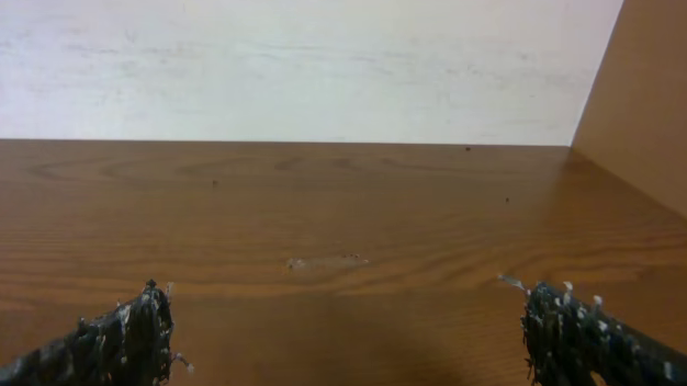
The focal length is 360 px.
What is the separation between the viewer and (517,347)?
0.953 ft

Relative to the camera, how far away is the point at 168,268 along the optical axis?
338mm

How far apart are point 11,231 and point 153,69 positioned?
11.06 inches

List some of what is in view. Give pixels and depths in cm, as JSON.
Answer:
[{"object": "wooden side wall", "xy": [652, 93], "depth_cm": 53.3}]

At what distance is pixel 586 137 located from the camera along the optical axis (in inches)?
25.38

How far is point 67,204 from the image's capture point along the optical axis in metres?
0.412

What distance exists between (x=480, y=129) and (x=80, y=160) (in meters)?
0.642

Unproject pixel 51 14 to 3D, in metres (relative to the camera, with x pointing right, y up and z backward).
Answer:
(-0.395, 0.241, -0.473)

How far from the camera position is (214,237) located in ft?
1.255

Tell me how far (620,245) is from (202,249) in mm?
481

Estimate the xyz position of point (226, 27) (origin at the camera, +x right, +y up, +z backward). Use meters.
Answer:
(-0.169, 0.238, -0.508)

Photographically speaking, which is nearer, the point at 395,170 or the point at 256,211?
the point at 256,211

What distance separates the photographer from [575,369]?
7.2 cm

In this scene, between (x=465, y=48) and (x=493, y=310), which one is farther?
(x=465, y=48)

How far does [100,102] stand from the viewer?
0.536 m

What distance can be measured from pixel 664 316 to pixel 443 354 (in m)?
0.228

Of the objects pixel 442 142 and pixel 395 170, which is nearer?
pixel 395 170

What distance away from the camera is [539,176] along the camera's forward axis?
1.876ft
